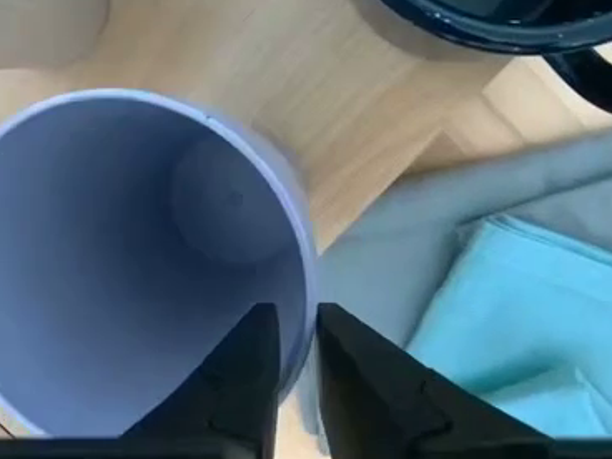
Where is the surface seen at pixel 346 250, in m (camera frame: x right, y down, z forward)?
(0.019, 0.010, 0.265)

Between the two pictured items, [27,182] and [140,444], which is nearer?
[140,444]

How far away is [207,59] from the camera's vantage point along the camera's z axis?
21.8 cm

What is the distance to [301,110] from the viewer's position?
0.22 meters

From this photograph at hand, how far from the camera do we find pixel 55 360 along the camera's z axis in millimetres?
115

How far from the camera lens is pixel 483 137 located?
26.1 centimetres

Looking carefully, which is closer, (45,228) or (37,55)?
(45,228)

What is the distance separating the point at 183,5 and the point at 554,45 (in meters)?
0.15

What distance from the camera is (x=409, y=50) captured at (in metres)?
0.21

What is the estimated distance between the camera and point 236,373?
0.07 metres

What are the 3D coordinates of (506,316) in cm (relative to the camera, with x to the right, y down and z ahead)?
(9.2, 4.0, 26.0)

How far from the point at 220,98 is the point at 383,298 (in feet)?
0.41

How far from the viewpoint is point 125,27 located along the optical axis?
217 mm

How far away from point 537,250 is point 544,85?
7.5 centimetres

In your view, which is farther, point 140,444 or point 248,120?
point 248,120

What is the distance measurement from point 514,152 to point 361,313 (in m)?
0.10

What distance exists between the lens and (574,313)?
0.26 meters

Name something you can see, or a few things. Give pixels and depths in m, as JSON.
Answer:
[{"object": "lavender cup", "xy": [123, 253], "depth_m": 0.162}]
